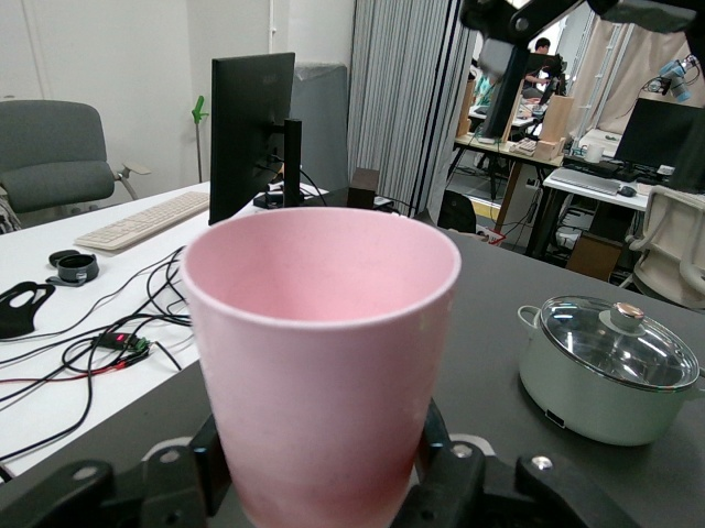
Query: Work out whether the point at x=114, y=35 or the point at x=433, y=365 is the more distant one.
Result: The point at x=114, y=35
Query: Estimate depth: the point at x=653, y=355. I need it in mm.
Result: About 646 mm
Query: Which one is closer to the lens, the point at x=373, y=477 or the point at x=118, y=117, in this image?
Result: The point at x=373, y=477
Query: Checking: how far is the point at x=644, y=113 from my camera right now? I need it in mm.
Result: About 2157 mm
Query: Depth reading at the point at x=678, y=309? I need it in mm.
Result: About 1064 mm
